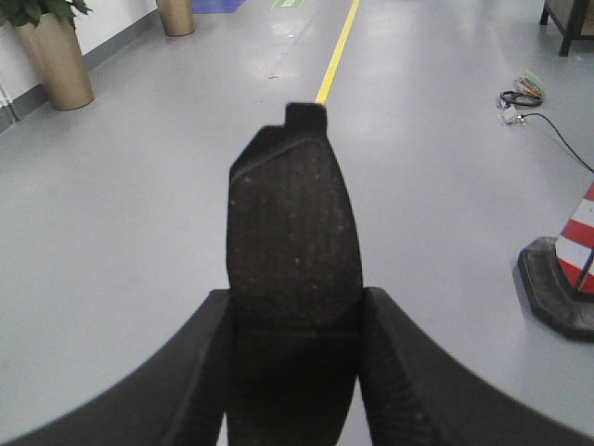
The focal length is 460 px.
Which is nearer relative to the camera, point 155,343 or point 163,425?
point 163,425

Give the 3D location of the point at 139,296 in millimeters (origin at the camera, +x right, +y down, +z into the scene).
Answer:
(-509, 287, 1489)

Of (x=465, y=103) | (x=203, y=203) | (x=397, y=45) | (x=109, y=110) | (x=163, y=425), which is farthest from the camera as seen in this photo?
(x=397, y=45)

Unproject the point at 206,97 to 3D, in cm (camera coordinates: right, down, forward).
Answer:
(-53.8, -66.3, 273.3)

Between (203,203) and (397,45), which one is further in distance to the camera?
(397,45)

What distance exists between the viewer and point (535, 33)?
3159 millimetres

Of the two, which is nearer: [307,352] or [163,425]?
[163,425]

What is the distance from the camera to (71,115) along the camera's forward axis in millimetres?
2657

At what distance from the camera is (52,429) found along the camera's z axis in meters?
0.07

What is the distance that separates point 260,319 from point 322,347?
1.8cm

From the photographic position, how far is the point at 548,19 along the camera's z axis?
335.4cm

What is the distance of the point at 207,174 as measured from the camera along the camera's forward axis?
6.742ft

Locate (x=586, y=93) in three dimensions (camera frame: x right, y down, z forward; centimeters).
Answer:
(152.3, -60.6, 243.0)

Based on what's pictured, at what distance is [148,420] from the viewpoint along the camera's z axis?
0.07 metres

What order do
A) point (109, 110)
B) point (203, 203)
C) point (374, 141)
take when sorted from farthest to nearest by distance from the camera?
point (109, 110), point (374, 141), point (203, 203)

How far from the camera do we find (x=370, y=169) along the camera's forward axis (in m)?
2.01

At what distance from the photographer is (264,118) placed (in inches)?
96.53

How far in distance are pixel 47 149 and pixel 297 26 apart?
7.095 ft

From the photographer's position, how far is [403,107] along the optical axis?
2456 mm

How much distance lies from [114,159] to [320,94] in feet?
3.88

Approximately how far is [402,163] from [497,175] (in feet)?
1.28

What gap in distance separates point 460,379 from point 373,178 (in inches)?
74.95

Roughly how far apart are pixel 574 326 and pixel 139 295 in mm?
1282
